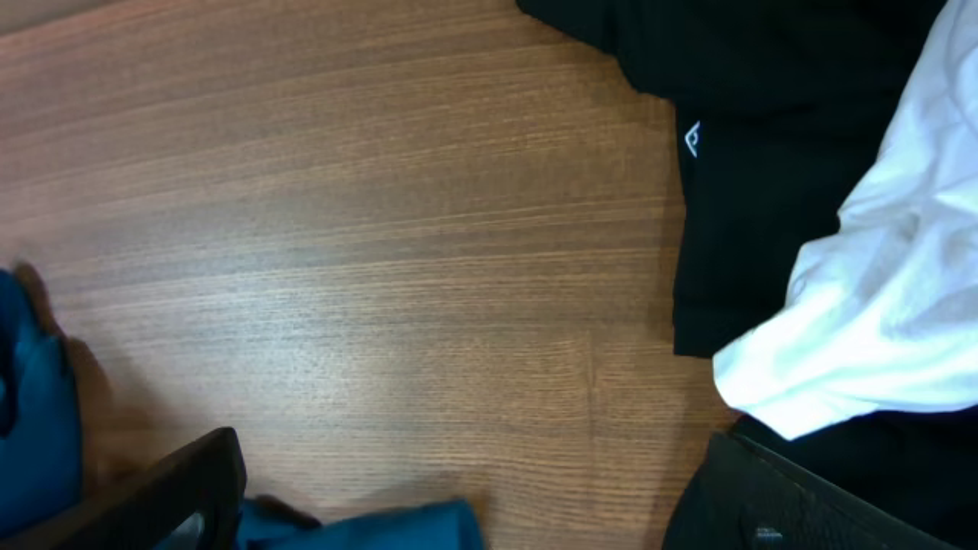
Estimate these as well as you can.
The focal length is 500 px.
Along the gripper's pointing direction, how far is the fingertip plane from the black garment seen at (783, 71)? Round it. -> Around 17 cm forward.
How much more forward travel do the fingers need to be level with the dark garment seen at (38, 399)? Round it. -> 19 cm from the fingertips.
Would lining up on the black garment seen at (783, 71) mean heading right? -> yes
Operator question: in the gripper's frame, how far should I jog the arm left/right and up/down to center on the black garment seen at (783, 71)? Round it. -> Move the gripper 13 cm right and 6 cm up.
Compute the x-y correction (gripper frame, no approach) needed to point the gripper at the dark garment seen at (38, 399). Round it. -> The alignment correction needed for the dark garment seen at (38, 399) in the gripper's frame is 30 cm left and 14 cm down.
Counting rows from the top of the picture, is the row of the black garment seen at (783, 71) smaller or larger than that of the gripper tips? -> The row number is smaller for the black garment seen at (783, 71).
